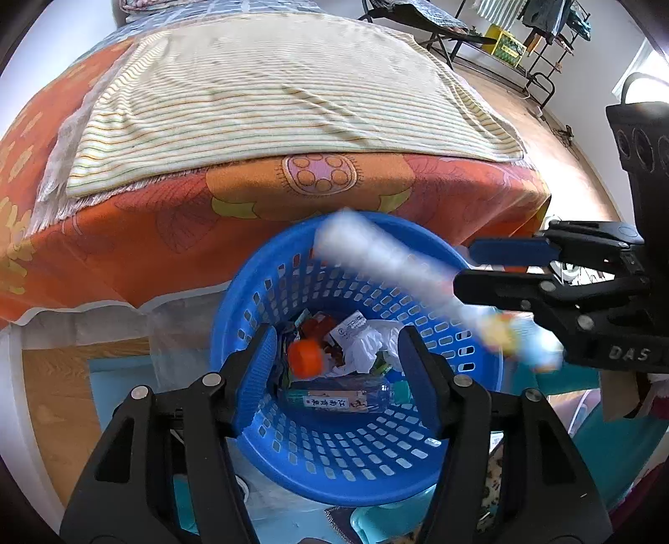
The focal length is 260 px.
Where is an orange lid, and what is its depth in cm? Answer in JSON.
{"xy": [305, 354], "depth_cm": 32.0}
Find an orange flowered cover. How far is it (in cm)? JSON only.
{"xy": [182, 233], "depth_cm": 17.6}
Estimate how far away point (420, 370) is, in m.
0.088
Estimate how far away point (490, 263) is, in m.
0.137
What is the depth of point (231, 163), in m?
0.160
